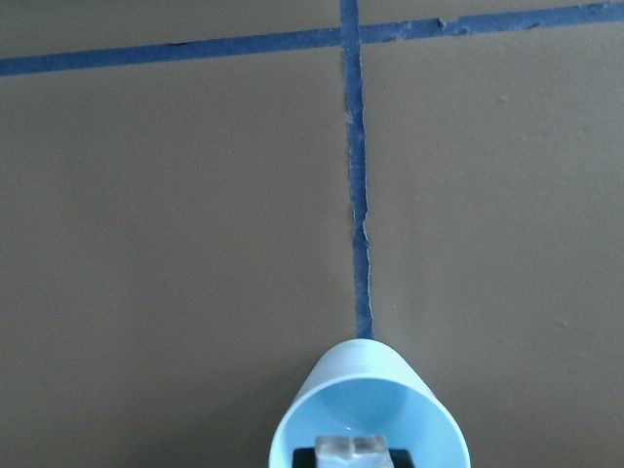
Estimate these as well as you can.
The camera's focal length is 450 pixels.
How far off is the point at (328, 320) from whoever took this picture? ~10.1in
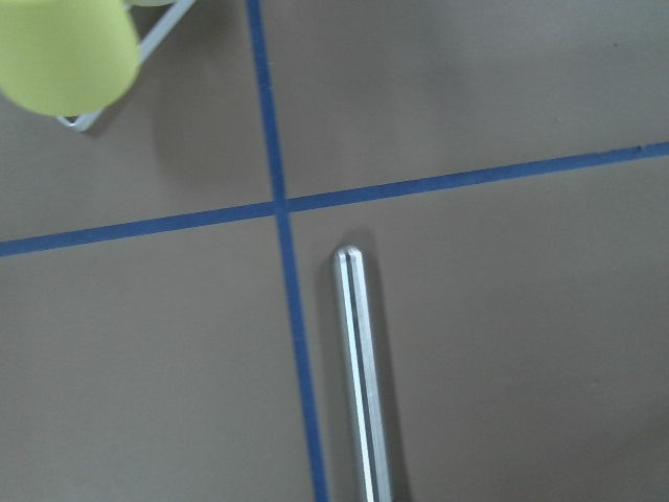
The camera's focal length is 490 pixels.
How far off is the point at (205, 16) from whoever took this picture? ~13.4in
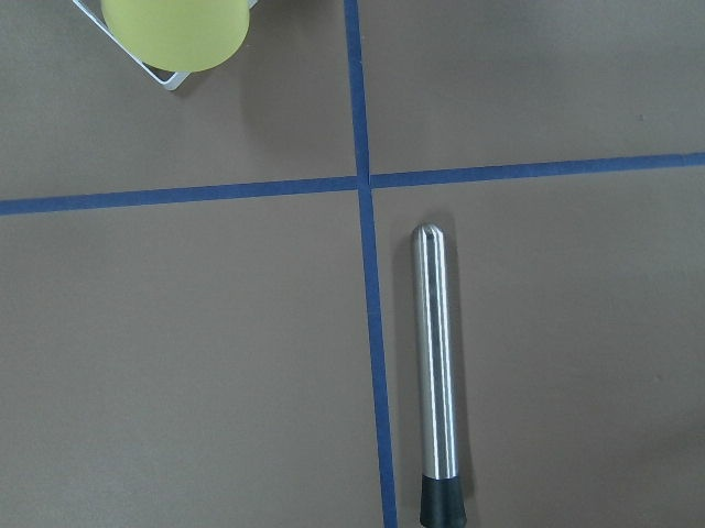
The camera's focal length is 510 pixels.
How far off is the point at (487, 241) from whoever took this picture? ~14.6in
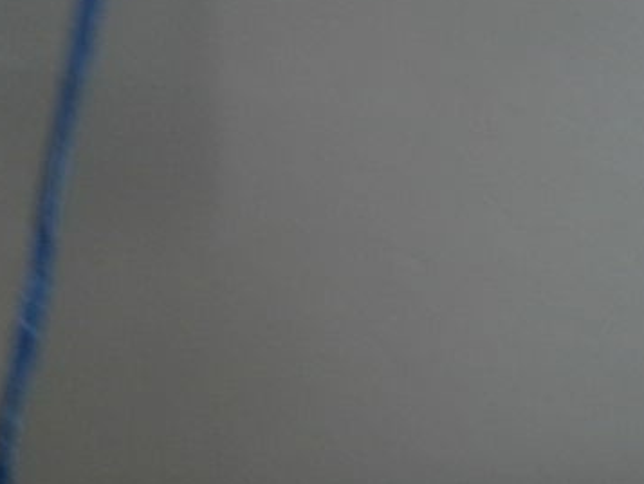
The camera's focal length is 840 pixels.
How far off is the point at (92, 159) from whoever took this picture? ~12.9in
